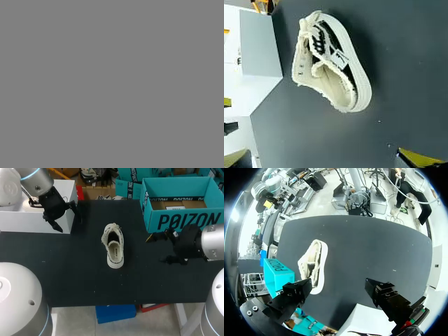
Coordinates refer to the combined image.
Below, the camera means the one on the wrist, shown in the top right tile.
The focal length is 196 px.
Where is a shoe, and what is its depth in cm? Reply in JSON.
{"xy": [329, 63], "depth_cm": 34.1}
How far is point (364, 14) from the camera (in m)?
0.386
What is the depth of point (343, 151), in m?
0.414
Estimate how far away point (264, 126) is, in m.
0.737
